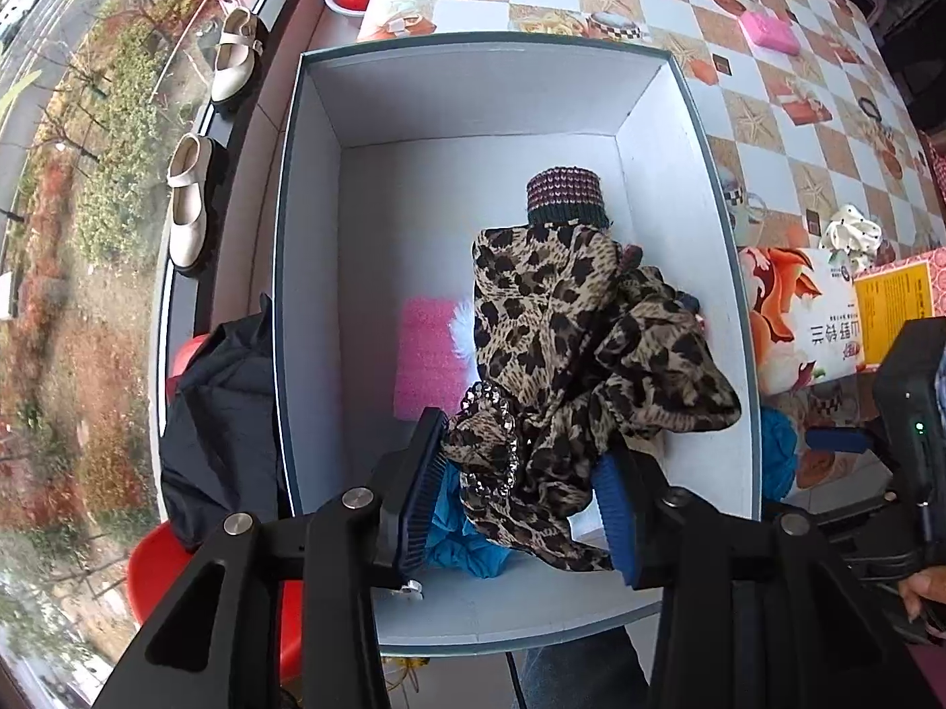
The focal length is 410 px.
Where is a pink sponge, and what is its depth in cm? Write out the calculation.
Location: (431, 373)
Opposite edges: (398, 357), (463, 362)
Size in pixels = sqrt((463 - 398)**2 + (362 - 357)**2) = 65 px
Actual size ~ 3.6 cm
Distance = focal length * actual size / size in pixels = 410 * 3.6 / 65 = 22.7 cm
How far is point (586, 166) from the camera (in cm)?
27.5
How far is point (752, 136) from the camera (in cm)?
30.6
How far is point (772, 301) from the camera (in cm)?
21.0
